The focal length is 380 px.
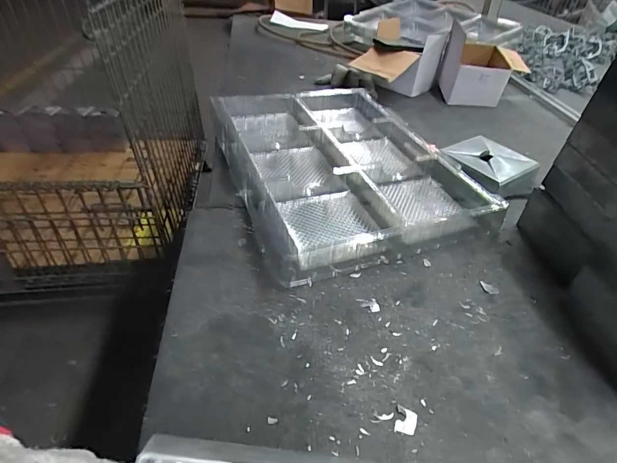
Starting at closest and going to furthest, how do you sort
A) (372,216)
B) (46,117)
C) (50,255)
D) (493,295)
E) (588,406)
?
(588,406) < (493,295) < (372,216) < (50,255) < (46,117)

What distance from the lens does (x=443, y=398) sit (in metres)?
0.339

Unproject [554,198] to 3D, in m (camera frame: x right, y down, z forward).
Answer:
(0.330, -0.044, 0.474)

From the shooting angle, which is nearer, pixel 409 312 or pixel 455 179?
pixel 409 312

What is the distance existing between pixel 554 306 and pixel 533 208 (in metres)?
0.157

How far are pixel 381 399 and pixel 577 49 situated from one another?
1610mm

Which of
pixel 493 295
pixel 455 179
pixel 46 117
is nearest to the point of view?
pixel 493 295

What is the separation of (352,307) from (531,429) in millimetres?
201

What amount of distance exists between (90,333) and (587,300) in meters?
1.380

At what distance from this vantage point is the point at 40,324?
4.132ft

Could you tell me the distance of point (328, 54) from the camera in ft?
3.791

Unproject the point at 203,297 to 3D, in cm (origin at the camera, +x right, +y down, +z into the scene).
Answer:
(-11.5, 7.3, 42.9)

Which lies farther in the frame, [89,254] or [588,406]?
[89,254]

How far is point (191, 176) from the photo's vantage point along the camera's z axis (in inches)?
67.00

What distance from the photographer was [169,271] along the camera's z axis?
1.267 meters

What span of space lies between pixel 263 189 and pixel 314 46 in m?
0.861

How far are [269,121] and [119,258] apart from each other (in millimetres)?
757

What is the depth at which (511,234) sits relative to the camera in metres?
0.527

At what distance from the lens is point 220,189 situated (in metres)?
0.592

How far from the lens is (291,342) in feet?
1.268

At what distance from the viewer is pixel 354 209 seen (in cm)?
54.6

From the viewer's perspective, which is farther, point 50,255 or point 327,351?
point 50,255

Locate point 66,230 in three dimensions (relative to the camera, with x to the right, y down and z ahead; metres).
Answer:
(-0.685, -0.002, 1.148)
